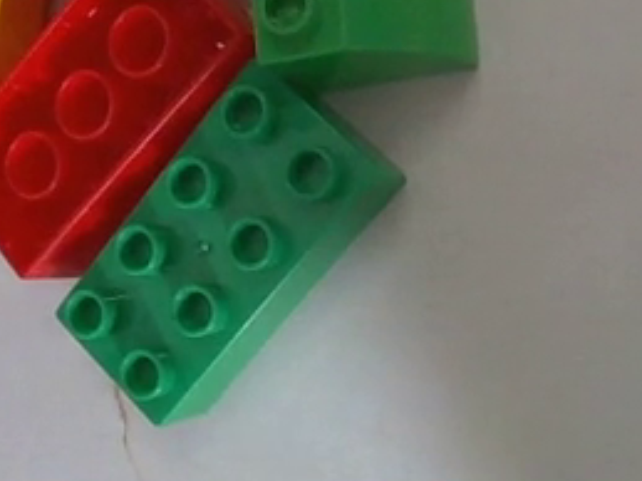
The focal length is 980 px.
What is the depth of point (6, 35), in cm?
19.6
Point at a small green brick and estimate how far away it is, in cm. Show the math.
Location: (271, 187)
Edge pixels: (111, 374), (334, 114)
Span in the image = √((334 - 111)² + (374 - 114)²) = 343 px
True span ≈ 6.3 cm
Distance from the camera = focal length · true span / span in the image = 980 · 6.3 / 343 = 18.0 cm
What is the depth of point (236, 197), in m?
0.173
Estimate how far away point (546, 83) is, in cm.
17.2
